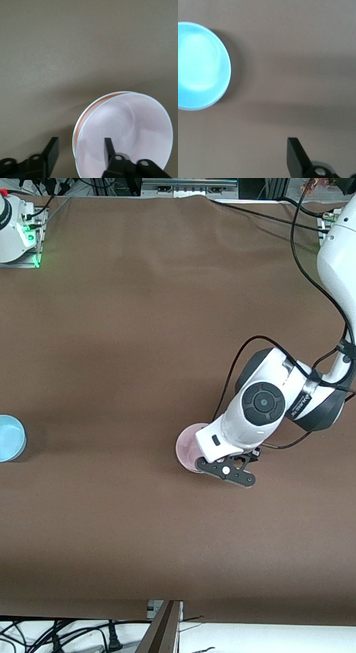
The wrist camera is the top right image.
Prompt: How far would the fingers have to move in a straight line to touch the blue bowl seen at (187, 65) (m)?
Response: I estimate 0.177m.

